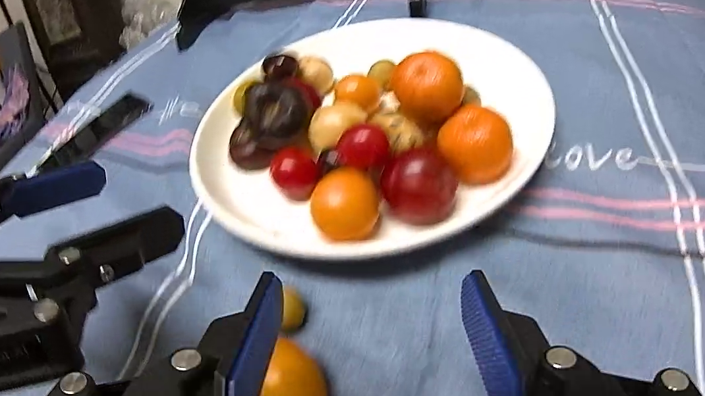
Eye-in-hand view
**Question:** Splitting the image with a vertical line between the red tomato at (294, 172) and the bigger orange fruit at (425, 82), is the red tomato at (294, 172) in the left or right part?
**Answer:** Left

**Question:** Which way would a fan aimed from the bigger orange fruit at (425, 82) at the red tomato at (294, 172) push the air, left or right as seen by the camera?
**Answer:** Left

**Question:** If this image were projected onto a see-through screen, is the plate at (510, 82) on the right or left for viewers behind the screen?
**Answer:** Left

